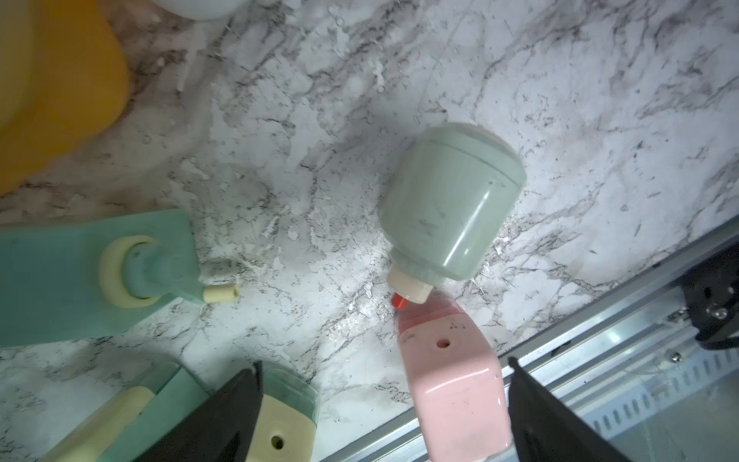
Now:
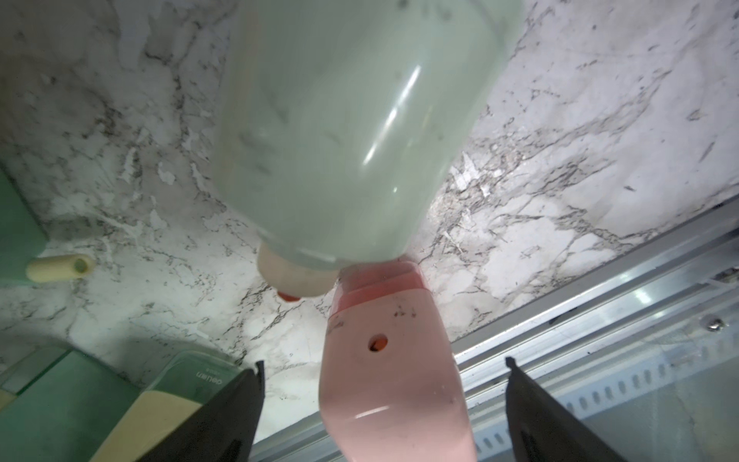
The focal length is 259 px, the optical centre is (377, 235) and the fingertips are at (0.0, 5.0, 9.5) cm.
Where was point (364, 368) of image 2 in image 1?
[437, 357]
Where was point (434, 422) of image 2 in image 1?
[485, 392]
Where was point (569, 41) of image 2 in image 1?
[543, 165]
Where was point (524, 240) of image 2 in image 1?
[527, 286]
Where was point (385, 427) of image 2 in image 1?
[454, 395]
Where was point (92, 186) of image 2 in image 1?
[242, 239]
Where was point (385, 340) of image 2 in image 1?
[447, 342]
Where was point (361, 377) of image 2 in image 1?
[436, 362]
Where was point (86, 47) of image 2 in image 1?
[267, 160]
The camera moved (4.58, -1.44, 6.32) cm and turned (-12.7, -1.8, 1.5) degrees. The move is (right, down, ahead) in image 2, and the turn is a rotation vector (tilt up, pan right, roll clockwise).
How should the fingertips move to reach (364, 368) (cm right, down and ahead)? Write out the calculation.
In image 1: (437, 357)
Lens distortion: small
Without the rotation = (437, 357) rotated by (12.7, 1.8, -1.5) degrees = (443, 292)
Parallax in x = 443 - 364 = 79 px
Pixels from centre = 443 - 377 = 66 px
Depth = (focal length × move right - pixels from centre × move ahead) / parallax = (259 × 4.58 - 66 × 6.32) / 79 = (1186.22 - 417.12) / 79 = 769.1 / 79 = 9.7 cm
Right of the camera ≈ -0.5 cm
Down from the camera ≈ 4.7 cm
From the fingertips = (right, down, depth) - fingertips = (-0.5, 4.7, 9.7) - (0.0, 5.0, 9.5) = (-0.5, -0.3, 0.2) cm
Between the fingers? yes
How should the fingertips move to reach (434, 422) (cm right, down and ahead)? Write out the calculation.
In image 1: (485, 392)
Lens distortion: small
Without the rotation = (485, 392) rotated by (12.7, 1.8, -1.5) degrees = (487, 321)
Parallax in y = 321 - 422 = -101 px
Pixels from centre = 321 - 235 = 86 px
Depth = (focal length × move down - pixels from centre × move ahead) / parallax = (259 × (-1.44) - 86 × 6.32) / (-101) = (-372.96 - 543.52) / (-101) = -916.48 / (-101) = 9.1 cm
Right of the camera ≈ 2.0 cm
Down from the camera ≈ 6.2 cm
From the fingertips = (right, down, depth) - fingertips = (2.0, 6.2, 9.1) - (0.0, 5.0, 9.5) = (2.0, 1.2, -0.4) cm
Between the fingers? yes
